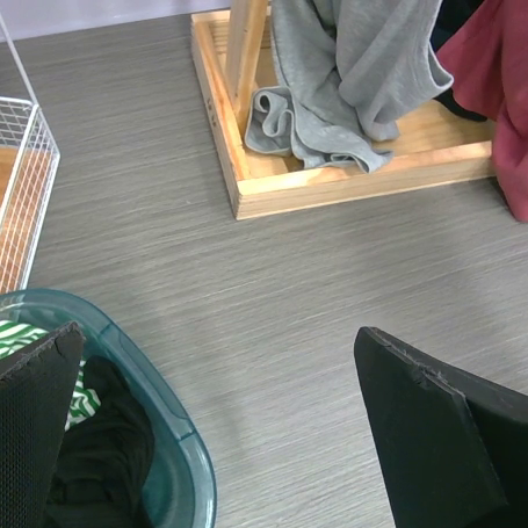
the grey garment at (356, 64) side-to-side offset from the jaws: Right 11 cm.
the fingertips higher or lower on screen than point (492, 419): Higher.
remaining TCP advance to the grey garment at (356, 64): 30 cm.
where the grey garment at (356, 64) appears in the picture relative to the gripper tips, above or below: Above.
